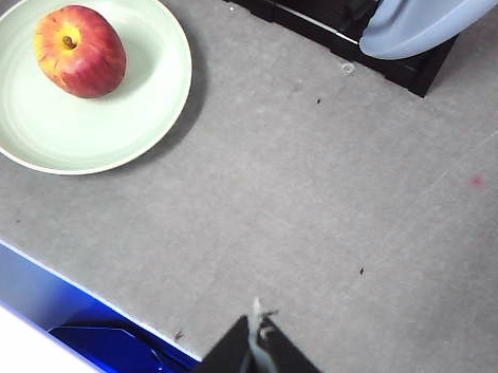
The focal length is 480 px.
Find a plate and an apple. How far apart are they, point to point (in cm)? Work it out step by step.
Plate: at (130, 90), depth ≈ 44.7 cm
Apple: at (81, 51), depth ≈ 38.6 cm
Gap across the image ≈ 2.6 cm
Depth gap = 44.7 − 38.6 = 6.1 cm
Total distance = √(gap across the image² + depth gap²) = √(2.6² + 6.1²) = 6.6 cm
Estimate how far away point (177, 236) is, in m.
0.415
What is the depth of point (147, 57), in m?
0.455
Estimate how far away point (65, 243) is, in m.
0.412
